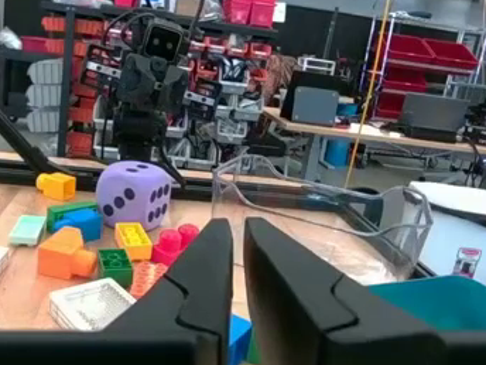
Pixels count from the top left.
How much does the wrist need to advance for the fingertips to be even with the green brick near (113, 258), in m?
Approximately 0.33 m.

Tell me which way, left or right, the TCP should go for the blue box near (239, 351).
Right, I think.

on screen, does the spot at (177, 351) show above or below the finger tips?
The spot at (177, 351) appears below the finger tips in the image.

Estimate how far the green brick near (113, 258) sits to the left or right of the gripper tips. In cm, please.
From here, 10 cm left.

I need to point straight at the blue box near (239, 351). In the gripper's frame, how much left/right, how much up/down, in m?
It's 0.03 m right and 0.23 m down.

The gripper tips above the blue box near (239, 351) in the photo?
Yes.

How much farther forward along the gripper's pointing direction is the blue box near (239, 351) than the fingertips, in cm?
Approx. 20 cm.

